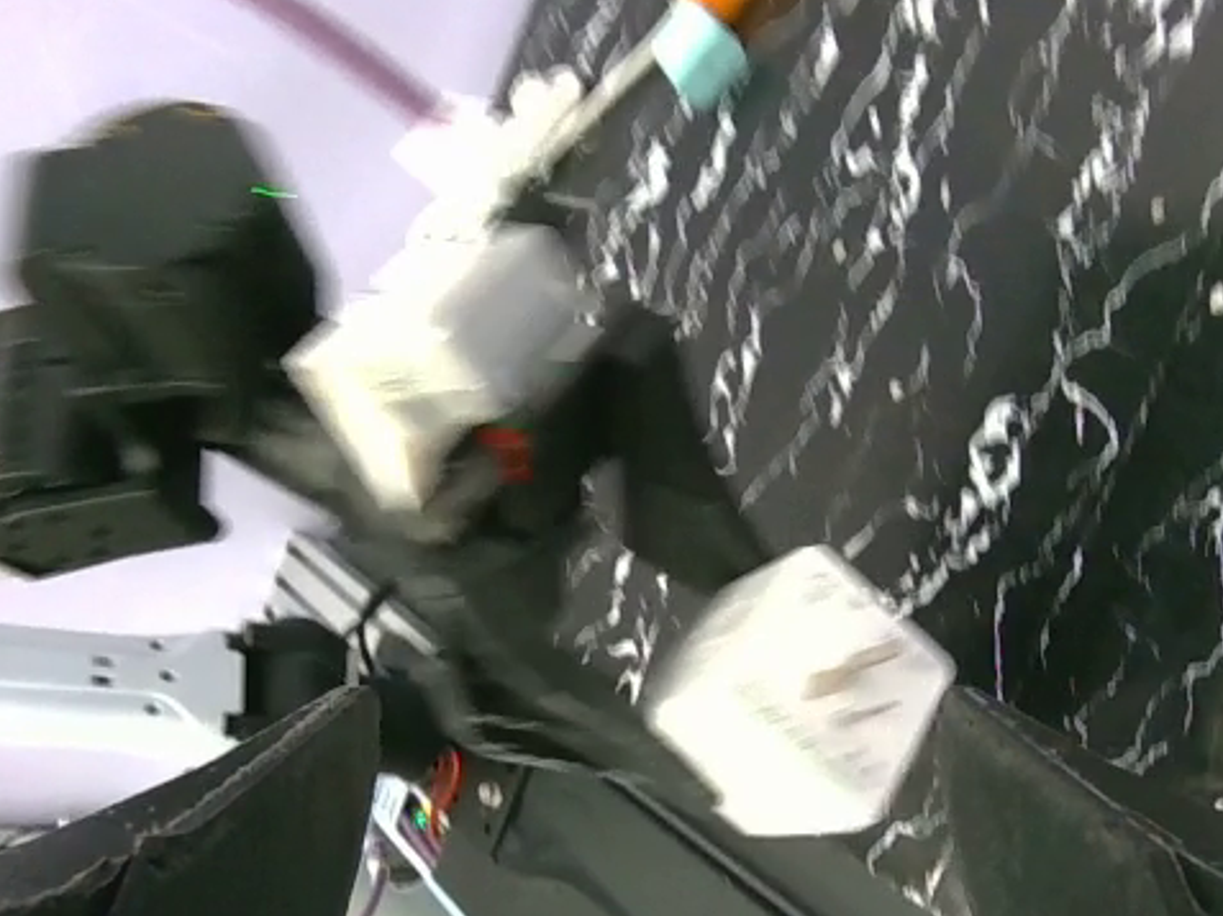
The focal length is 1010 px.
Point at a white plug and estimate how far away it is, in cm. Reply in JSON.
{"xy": [796, 696], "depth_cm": 27.0}
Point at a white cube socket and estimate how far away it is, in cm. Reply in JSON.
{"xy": [465, 334], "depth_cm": 20.2}
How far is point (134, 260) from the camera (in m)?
0.23
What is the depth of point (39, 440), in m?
0.29
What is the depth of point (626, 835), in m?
0.52
